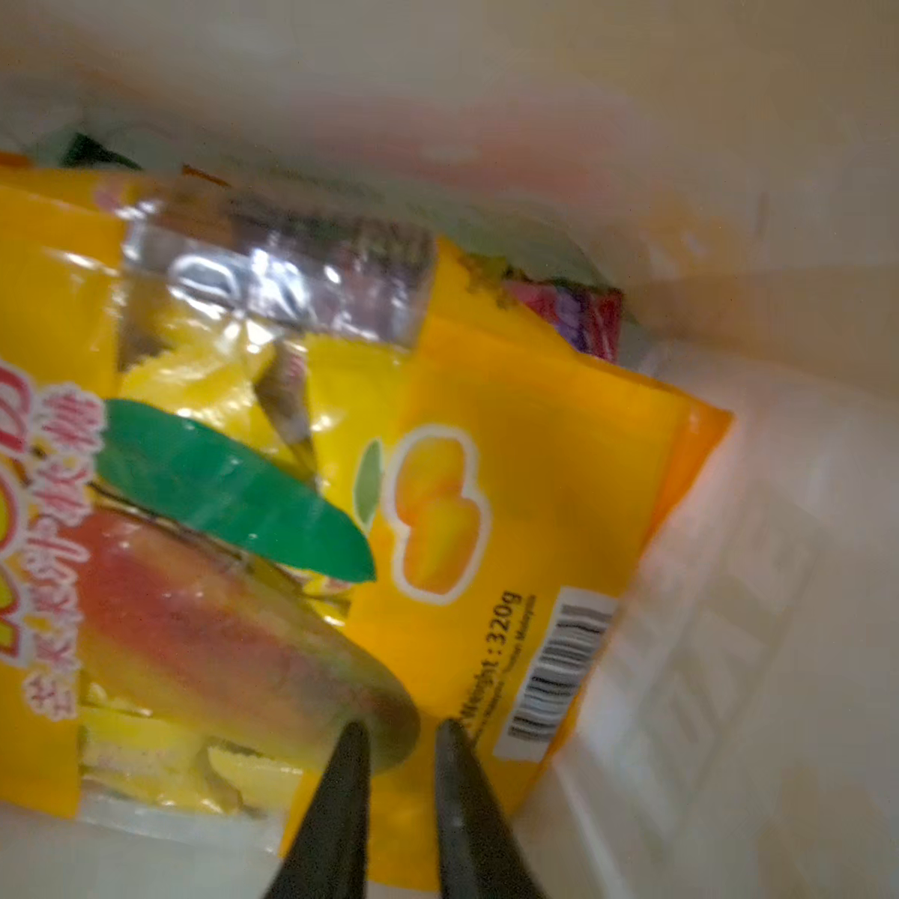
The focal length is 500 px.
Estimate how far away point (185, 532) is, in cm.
9.1
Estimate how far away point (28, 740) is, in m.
0.102
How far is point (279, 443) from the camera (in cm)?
8.8
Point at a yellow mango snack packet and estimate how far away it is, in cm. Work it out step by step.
Pixel: (198, 505)
Endpoints: (173, 807), (298, 205)
Size in pixels = √((298 − 173)² + (807 − 205)²) = 615 px
Actual size ≈ 11.9 cm
Depth = focal length × actual size / size in pixels = 500 × 11.9 / 615 = 9.7 cm
